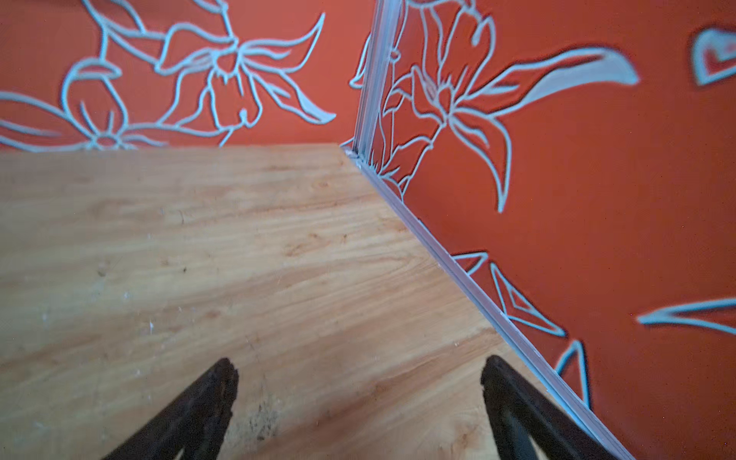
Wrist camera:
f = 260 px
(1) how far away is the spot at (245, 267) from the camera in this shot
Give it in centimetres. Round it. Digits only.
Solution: 28
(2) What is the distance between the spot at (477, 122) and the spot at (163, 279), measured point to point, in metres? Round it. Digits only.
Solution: 0.41
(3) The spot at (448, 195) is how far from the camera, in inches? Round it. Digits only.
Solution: 17
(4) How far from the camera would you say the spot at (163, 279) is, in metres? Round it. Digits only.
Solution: 0.25
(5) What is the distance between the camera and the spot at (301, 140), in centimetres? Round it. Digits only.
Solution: 56
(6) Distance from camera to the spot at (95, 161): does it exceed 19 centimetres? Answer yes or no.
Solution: Yes.
